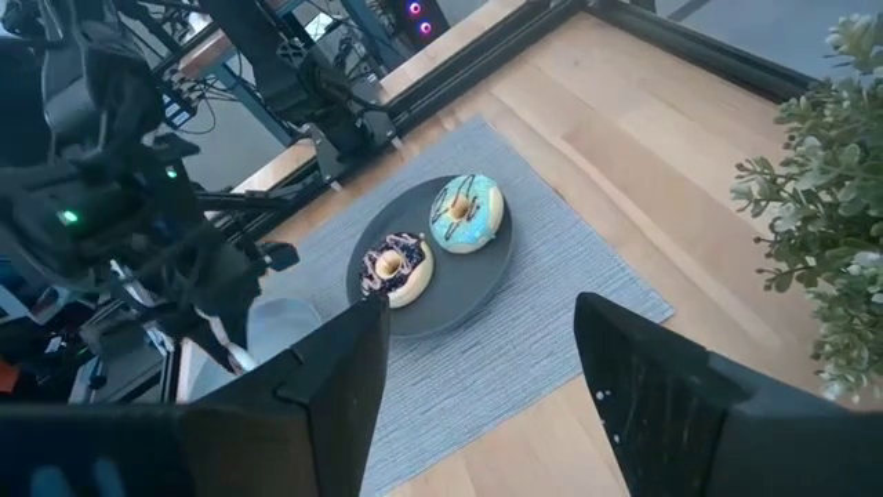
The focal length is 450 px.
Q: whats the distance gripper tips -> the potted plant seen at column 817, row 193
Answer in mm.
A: Measured at the fingertips, my distance to the potted plant seen at column 817, row 193 is 156 millimeters.
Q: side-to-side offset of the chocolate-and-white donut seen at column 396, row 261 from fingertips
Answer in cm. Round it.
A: The side-to-side move that centers the gripper on the chocolate-and-white donut seen at column 396, row 261 is 6 centimeters left.
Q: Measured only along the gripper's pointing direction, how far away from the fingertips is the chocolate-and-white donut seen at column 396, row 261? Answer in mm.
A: Projected onto the approach axis, the distance from the fingertips to the chocolate-and-white donut seen at column 396, row 261 comes to 331 millimeters.
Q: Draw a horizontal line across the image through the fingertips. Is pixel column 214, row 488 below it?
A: Yes.
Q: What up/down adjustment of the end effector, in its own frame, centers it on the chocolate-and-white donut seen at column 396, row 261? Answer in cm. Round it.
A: In the gripper's own frame, the vertical correction needed to align with the chocolate-and-white donut seen at column 396, row 261 is 12 centimeters down.
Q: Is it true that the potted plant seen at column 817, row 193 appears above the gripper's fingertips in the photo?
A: Yes.
